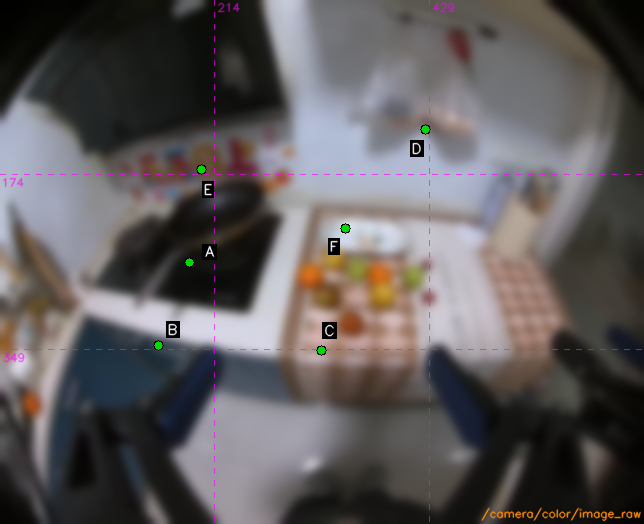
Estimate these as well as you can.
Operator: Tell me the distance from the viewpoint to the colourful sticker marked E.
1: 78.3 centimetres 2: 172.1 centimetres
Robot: 1
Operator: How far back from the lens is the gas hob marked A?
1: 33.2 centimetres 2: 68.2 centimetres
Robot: 2
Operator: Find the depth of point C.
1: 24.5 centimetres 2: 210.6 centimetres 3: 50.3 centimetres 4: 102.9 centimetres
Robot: 3
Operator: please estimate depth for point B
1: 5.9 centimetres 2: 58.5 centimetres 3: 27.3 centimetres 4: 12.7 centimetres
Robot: 2
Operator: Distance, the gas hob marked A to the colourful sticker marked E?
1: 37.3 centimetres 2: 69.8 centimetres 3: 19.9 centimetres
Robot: 1
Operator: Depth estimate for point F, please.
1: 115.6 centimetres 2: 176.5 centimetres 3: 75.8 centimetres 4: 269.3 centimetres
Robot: 3
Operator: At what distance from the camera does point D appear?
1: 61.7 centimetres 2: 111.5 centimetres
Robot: 1
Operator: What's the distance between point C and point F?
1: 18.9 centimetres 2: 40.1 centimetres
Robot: 2
